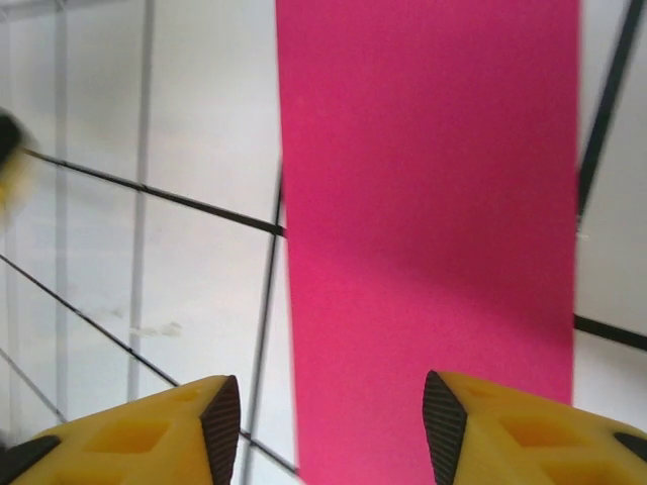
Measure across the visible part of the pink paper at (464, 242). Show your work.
Physical size ≈ 9.5 cm
Edges: (289, 242), (573, 242)
Size in pixels = 573 - 289 = 284 px
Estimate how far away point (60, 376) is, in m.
0.310
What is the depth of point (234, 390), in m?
0.091
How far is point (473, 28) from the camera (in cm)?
11.1
